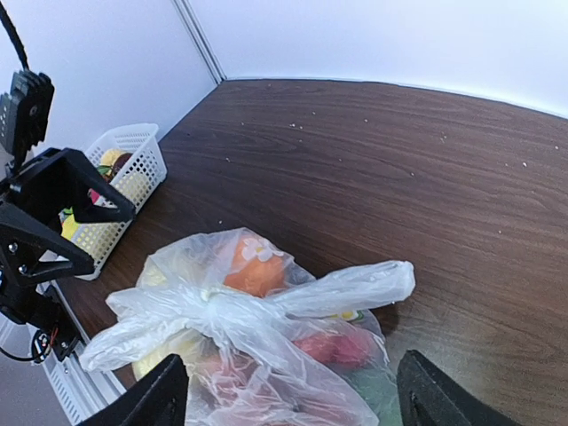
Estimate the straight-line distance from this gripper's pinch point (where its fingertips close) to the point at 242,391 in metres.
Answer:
0.102

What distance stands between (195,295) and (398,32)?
56.6 centimetres

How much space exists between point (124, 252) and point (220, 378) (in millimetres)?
399

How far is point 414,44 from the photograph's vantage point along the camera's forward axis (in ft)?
1.599

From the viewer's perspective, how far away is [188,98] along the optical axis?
32.31 inches

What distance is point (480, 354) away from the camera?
23.7cm

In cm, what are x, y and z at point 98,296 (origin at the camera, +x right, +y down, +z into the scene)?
(-33.6, 15.1, 44.4)

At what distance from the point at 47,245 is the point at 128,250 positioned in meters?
0.374

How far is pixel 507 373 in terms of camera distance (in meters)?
0.214

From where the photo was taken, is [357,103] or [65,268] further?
[357,103]

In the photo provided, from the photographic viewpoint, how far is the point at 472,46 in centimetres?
41.9

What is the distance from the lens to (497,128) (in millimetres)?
405

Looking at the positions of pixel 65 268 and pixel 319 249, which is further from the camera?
pixel 319 249

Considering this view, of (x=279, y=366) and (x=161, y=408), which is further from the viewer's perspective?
(x=279, y=366)

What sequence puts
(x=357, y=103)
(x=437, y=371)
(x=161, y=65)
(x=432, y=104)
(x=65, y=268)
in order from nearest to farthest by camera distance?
1. (x=437, y=371)
2. (x=65, y=268)
3. (x=432, y=104)
4. (x=357, y=103)
5. (x=161, y=65)

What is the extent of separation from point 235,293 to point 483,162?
1.264 ft

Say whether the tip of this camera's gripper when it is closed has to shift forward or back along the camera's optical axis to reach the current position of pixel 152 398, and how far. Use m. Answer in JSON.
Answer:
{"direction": "back", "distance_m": 0.026}

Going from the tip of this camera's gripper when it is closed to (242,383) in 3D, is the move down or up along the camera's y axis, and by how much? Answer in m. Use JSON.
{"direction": "down", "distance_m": 0.058}

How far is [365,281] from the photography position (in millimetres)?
217

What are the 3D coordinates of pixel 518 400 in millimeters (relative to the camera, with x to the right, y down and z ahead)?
(224, 185, 192)

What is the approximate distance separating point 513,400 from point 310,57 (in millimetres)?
732

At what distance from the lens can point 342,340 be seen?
0.206 metres

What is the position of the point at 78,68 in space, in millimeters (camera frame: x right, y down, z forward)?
(-490, -332, 529)

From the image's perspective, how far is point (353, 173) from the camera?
0.438 metres

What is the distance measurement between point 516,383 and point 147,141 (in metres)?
0.638

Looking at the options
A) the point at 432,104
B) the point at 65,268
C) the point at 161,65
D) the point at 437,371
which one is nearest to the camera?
the point at 437,371

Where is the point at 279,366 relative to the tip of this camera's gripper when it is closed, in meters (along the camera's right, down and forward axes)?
(-0.007, 0.041, 0.078)
